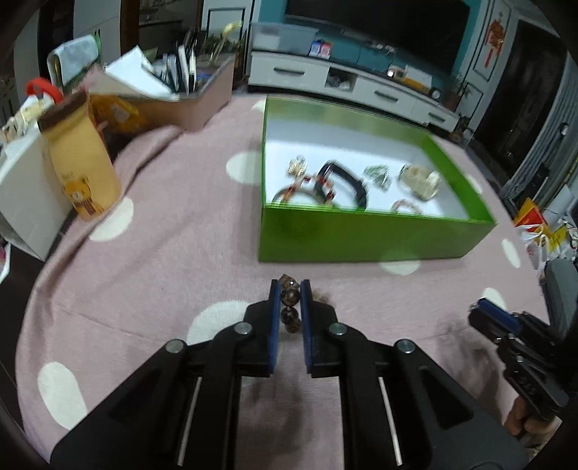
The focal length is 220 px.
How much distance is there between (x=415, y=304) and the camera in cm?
18.8

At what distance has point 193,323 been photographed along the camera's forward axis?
149mm

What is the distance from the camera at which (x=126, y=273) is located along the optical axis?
0.159m

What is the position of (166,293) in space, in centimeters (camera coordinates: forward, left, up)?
(15.9, 10.2, -5.3)

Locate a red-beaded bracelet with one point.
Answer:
[295, 189]

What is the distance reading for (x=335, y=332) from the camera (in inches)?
3.00

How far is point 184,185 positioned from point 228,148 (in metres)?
0.091

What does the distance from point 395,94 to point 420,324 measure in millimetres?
1951

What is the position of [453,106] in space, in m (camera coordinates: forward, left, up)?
(1.565, -1.717, 1.283)

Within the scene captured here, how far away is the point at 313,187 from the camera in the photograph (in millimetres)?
248

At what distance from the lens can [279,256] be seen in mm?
186

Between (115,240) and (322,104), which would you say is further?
(322,104)

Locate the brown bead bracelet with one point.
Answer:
(290,302)

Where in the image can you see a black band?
(343,180)

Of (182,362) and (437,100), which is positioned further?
(437,100)

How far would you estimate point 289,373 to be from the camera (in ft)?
0.455

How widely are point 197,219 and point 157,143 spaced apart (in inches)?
5.82

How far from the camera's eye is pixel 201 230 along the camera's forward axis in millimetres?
202

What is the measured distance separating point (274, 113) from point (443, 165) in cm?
26.6

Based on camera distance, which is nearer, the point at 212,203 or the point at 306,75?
the point at 212,203
